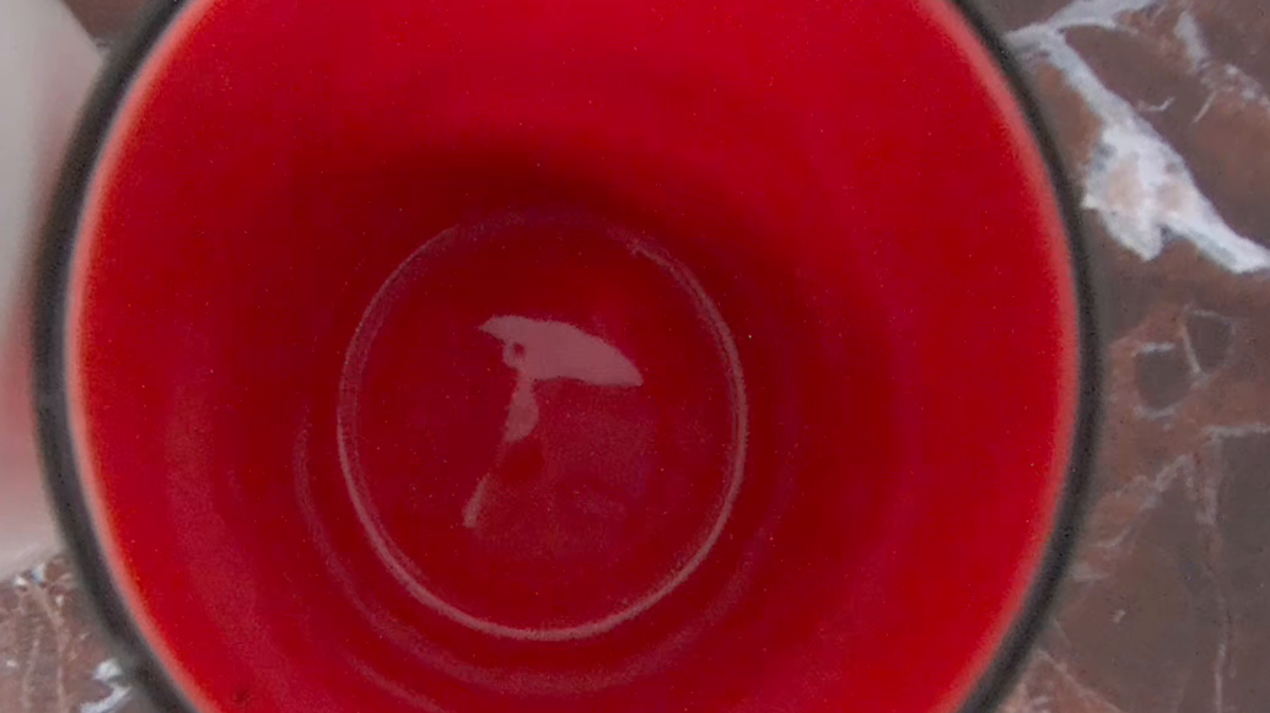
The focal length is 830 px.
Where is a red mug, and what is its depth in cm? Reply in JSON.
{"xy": [563, 295], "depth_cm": 14.2}
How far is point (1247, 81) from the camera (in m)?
0.164
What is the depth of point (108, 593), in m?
0.065
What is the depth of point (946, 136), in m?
0.077
